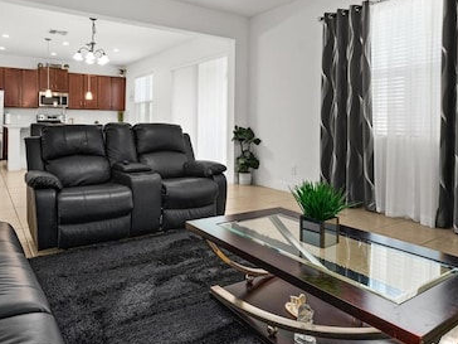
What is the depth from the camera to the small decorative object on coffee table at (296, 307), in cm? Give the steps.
Opposite edges: (303, 293), (290, 315)
Real size parallel to the image plane ≈ 10.9 cm
Size in pixels = sqrt((303 - 290)^2 + (315 - 293)^2) = 26 px
Focal length ≈ 360 px
Distance = focal length * real size / size in pixels = 360 * 10.9 / 26 = 150.9 cm
